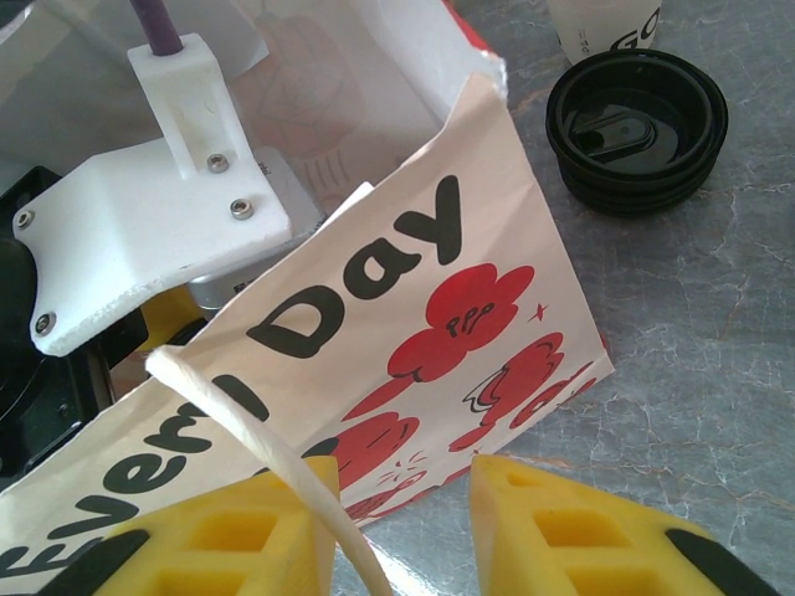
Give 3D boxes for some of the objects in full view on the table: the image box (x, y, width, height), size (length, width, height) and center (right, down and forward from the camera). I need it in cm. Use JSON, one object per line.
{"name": "black plastic cup lid", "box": [547, 50, 181, 166], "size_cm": [8.6, 8.4, 7.4], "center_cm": [13.9, -9.1, 28.1]}

